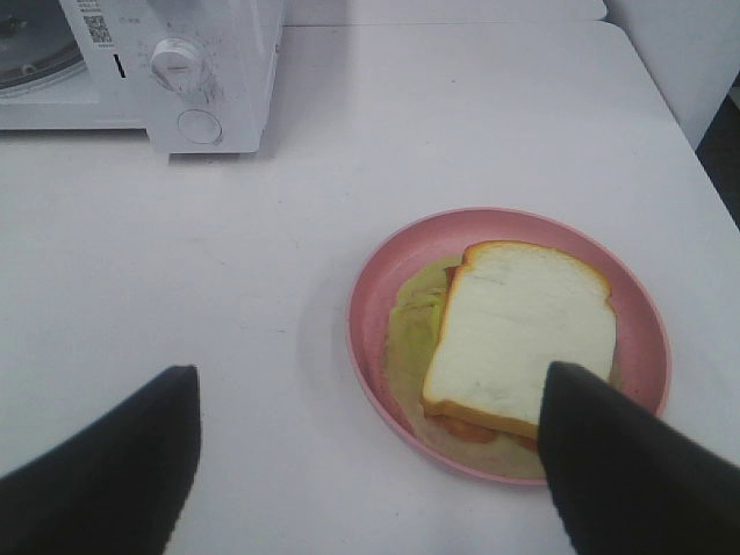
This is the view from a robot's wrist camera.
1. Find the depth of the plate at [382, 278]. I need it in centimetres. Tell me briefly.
I'd estimate 42.6 cm.
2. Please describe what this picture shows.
The picture shows a sandwich made with white bread on a round pink plate, resting on a white surface with a light-coloured device with a knob at the upper left and two dark gripper fingers in the foreground.
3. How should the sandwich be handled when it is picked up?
It should be gripped gently and kept level so that the bread is not crushed and the filling does not fall out.
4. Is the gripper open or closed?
The gripper is open.
